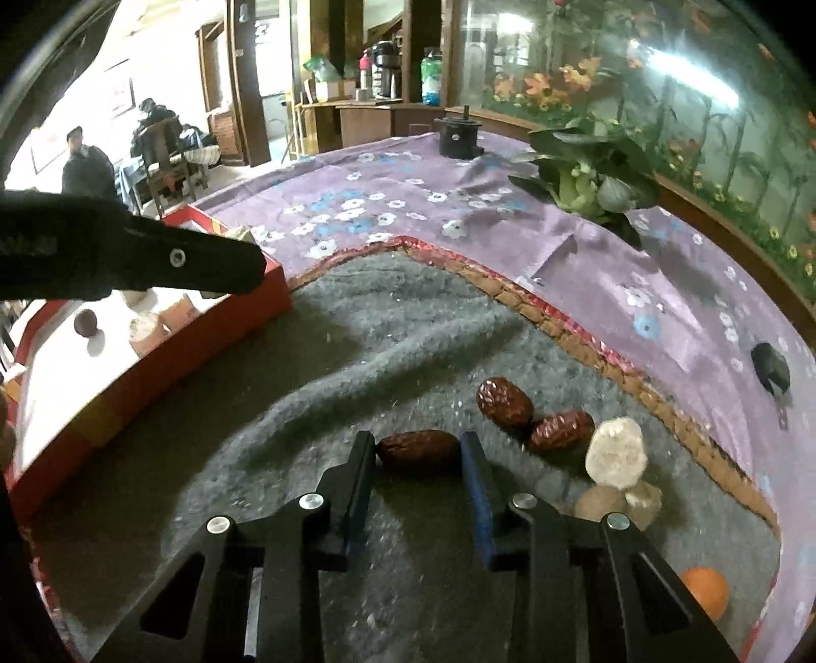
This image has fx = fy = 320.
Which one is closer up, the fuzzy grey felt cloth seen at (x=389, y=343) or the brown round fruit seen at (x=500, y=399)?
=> brown round fruit
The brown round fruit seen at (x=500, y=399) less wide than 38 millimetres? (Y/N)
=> Y
